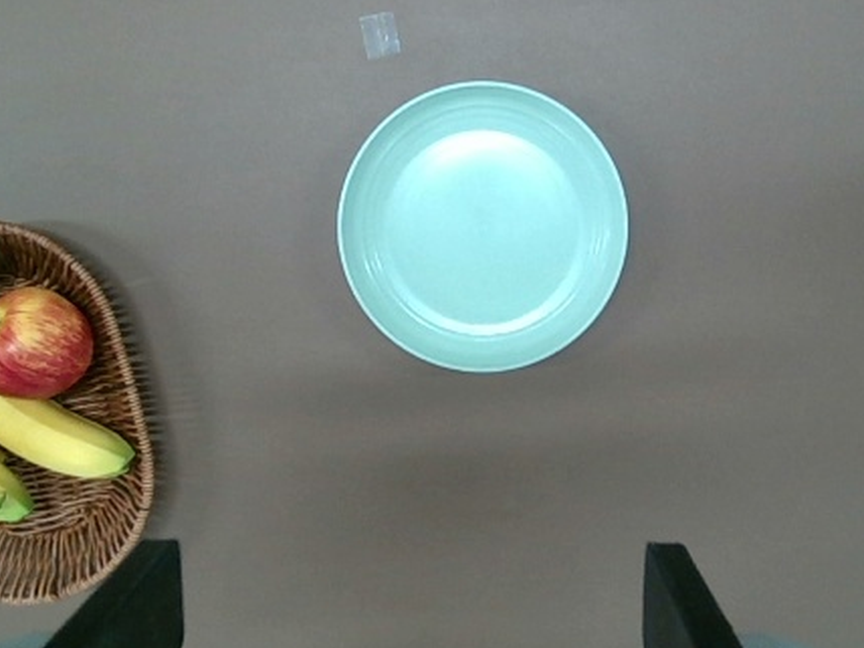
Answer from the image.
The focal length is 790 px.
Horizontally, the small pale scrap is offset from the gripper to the left.
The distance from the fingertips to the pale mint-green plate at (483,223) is 40 cm.
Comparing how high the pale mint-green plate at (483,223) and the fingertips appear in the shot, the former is higher.
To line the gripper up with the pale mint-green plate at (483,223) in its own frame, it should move 2 cm right and 6 cm up.
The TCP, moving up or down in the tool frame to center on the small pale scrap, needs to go 19 cm up.
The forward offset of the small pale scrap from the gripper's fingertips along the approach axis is 40 cm.
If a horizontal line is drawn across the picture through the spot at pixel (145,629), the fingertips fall above it.
